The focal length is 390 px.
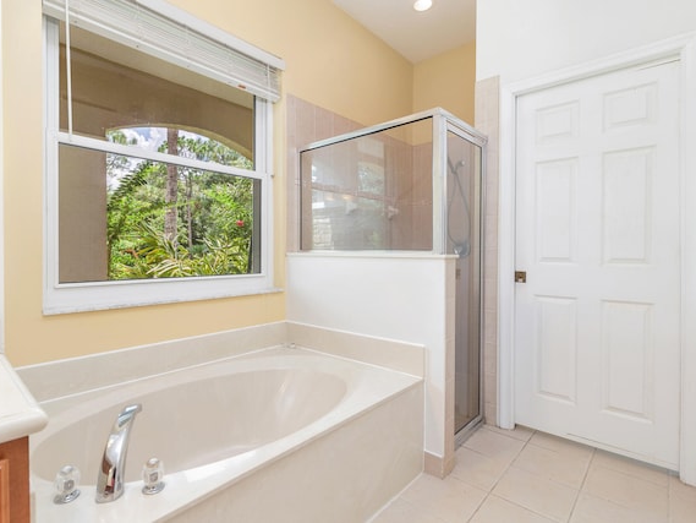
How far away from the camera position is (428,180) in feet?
6.56

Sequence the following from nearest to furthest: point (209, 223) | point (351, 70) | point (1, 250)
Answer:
point (1, 250), point (209, 223), point (351, 70)

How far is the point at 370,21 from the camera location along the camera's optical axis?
9.64ft

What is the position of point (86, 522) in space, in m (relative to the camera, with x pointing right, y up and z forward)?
(-0.59, -0.59, 0.85)

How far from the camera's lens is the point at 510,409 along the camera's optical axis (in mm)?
2315

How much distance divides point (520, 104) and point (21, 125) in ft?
8.01

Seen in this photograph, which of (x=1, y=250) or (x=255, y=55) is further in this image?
(x=255, y=55)

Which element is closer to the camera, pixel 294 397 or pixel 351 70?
pixel 294 397

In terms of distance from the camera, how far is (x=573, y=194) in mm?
2121

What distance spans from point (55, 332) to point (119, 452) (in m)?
0.89

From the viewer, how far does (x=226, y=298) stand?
214cm

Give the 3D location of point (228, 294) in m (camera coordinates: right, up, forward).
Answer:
(-0.68, -0.19, 2.15)

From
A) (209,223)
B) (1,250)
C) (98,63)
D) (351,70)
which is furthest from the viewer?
(351,70)

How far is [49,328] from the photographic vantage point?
152 centimetres

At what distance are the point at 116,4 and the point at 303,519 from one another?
7.22 ft

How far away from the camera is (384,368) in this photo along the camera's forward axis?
2005mm

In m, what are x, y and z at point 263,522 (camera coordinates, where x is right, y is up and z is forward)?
(-0.25, -0.77, 1.13)

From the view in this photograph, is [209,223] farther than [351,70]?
No

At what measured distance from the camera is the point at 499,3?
92.0 inches

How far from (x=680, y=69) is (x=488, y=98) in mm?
870

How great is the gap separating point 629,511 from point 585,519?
8.6 inches

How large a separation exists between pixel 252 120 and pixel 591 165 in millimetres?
1915

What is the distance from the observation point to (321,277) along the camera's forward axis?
2285 millimetres
